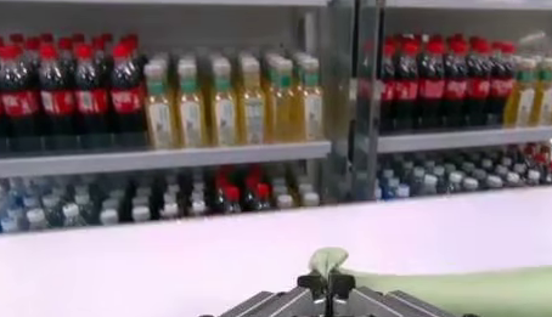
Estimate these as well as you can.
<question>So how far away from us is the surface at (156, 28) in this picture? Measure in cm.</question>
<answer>118.1 cm</answer>
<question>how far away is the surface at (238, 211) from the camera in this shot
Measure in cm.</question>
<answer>102.2 cm</answer>
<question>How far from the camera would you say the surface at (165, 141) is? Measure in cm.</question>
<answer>95.3 cm</answer>
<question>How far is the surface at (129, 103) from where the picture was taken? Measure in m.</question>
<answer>0.919 m</answer>
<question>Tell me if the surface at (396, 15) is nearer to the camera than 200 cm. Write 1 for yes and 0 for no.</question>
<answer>1</answer>
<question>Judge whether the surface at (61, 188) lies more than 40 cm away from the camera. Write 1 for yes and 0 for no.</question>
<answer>1</answer>
